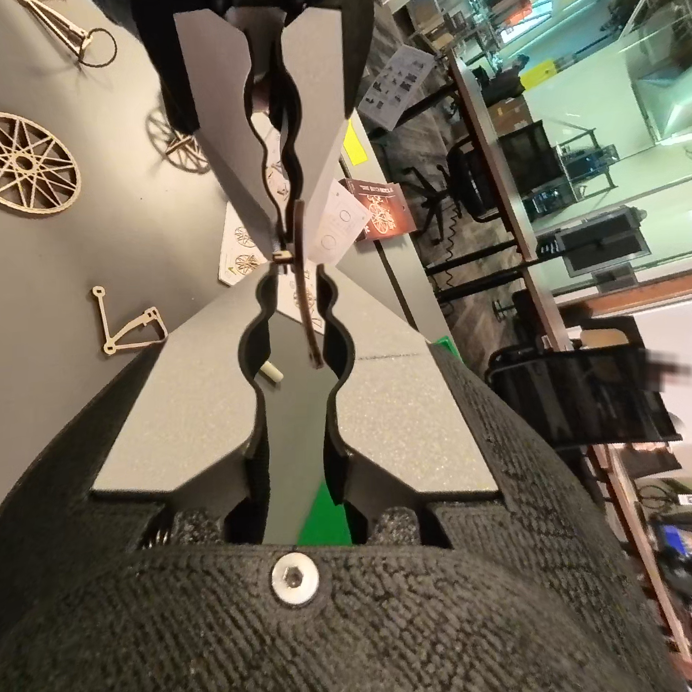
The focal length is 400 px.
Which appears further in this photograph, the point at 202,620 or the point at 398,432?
the point at 398,432

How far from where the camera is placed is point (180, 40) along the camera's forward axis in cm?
12.6

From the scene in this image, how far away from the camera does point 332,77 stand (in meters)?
0.14

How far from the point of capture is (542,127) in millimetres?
2913

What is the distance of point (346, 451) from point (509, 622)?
31 mm

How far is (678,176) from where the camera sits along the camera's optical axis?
5254 mm

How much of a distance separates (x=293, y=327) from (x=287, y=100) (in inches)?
10.37

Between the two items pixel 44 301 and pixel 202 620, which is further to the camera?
pixel 44 301

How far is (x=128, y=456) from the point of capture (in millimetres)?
68

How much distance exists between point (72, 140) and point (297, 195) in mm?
210

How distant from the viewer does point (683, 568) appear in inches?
112.60

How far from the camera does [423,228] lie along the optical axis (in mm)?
2992

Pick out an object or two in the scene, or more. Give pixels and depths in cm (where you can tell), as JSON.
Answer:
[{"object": "strip", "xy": [307, 322]}, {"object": "small pale peg", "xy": [270, 371]}, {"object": "spoked wooden wheel", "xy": [17, 162], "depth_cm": 20.7}]

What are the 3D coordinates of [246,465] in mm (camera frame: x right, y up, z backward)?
(-18, -21, -72)

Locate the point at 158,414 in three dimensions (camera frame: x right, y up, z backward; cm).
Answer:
(-3.7, -1.3, -7.5)

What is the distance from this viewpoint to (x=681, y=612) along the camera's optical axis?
2.94 m

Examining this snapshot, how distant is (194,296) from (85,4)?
0.25 meters
